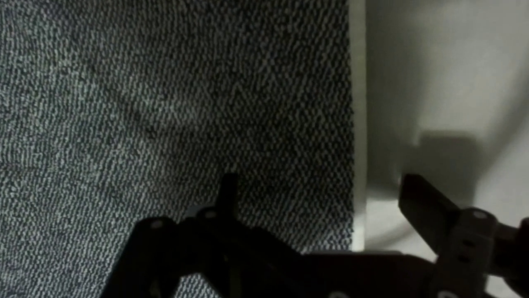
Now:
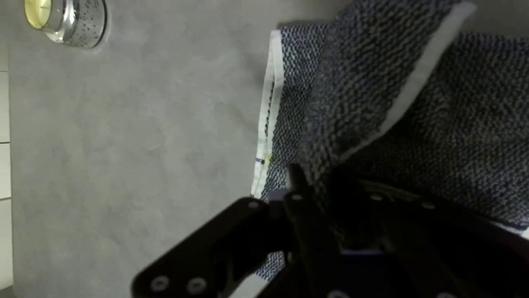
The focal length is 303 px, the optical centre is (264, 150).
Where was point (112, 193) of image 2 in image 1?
out of view
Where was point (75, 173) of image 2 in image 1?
out of view
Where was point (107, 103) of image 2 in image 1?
out of view
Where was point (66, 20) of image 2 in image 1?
out of view
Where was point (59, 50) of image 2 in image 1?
out of view
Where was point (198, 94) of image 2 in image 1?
out of view
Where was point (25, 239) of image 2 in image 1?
out of view
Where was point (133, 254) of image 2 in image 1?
out of view
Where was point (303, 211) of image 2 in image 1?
on the gripper
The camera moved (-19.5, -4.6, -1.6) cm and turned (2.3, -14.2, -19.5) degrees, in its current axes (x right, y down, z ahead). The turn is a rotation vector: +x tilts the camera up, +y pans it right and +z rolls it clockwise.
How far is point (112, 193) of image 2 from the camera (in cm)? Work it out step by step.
Match in image 1: out of view, so can't triangulate
Estimated depth ≈ 41.8 cm
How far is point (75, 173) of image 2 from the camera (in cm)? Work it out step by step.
Match in image 1: out of view, so can't triangulate
Estimated depth ≈ 45.5 cm
